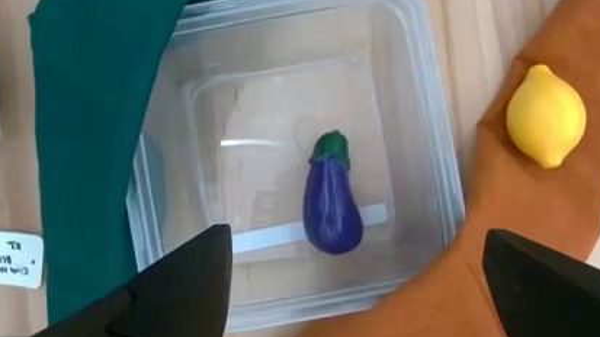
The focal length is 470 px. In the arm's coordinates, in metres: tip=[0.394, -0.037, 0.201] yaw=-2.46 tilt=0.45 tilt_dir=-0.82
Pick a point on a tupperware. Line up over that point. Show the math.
Tupperware: pixel (430, 150)
Going straight down, the gripper lands at: (337, 227)
Offset right in the image ≈ 0.049 m
Offset up in the image ≈ 0.043 m
Image right, in the arm's axes = (cos(yaw), sin(yaw)) = (cos(-2.46), sin(-2.46)) = (-0.777, -0.630)
Image up, in the arm's axes = (-sin(yaw), cos(yaw)) = (0.630, -0.777)
Move = offset right × image right + offset up × image up = 0.049 × (-0.777, -0.630) + 0.043 × (0.630, -0.777) = (-0.011, -0.064) m
New position = tip + move = (0.394, -0.037) + (-0.011, -0.064) = (0.383, -0.101) m
Distance to move = √((-0.011)² + (-0.064)²) = 0.065 m
Lined up already (within 0.02 m)? 0.065 ≥ 0.02, so no
